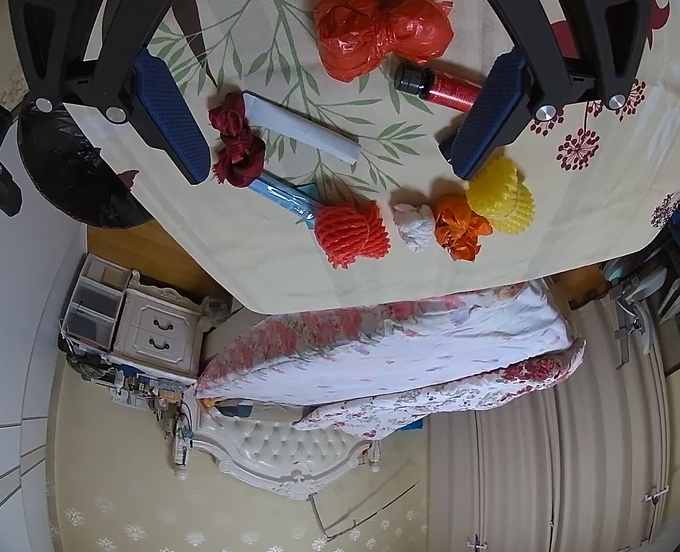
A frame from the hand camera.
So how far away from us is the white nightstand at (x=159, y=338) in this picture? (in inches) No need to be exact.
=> 57
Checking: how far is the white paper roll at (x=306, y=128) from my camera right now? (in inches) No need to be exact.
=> 7
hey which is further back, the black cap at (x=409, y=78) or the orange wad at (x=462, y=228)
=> orange wad
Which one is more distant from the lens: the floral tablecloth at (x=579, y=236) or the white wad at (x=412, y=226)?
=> floral tablecloth
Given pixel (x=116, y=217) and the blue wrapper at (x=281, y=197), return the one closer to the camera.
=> blue wrapper at (x=281, y=197)
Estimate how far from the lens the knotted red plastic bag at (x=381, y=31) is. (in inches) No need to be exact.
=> 4
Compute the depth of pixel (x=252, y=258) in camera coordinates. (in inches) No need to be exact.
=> 13
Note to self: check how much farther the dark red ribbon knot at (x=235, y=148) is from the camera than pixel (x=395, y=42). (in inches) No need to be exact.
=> 3
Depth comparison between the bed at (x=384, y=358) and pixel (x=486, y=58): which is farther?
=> bed at (x=384, y=358)
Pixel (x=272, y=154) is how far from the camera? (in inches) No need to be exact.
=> 9
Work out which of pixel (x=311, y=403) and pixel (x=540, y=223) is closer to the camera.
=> pixel (x=540, y=223)
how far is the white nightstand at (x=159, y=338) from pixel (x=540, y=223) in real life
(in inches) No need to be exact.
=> 69
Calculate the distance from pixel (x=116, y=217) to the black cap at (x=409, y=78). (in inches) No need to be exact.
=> 18
